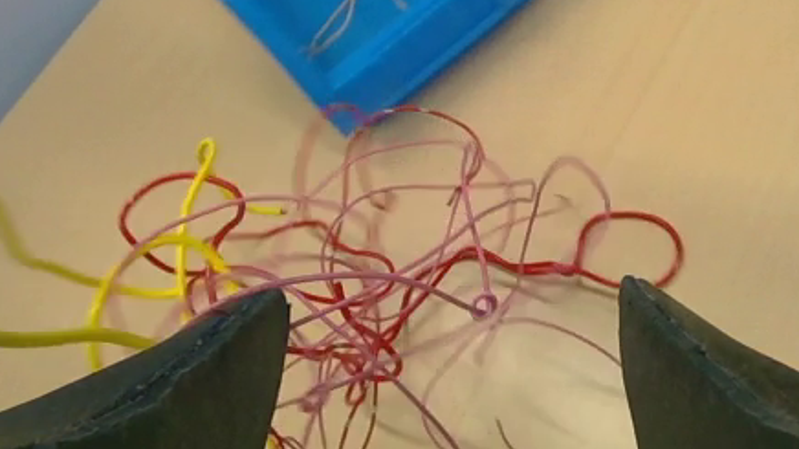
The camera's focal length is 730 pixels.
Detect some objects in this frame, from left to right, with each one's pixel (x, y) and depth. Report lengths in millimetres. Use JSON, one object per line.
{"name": "yellow string", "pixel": [105, 290], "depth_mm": 443}
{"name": "yellow string", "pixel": [206, 151], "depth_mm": 470}
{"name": "yellow string", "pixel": [206, 151], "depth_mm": 470}

